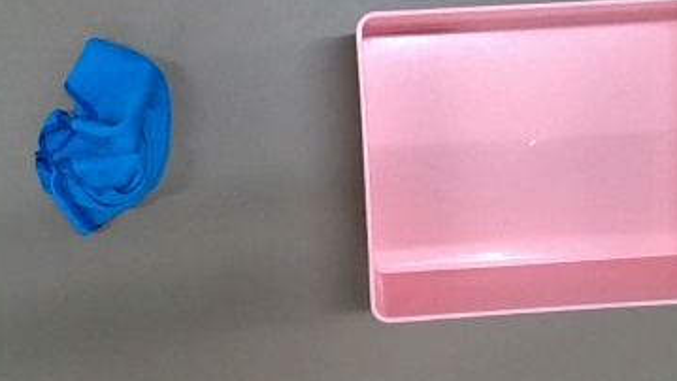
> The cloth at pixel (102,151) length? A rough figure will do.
16 cm
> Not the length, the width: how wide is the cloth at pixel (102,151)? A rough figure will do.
11 cm
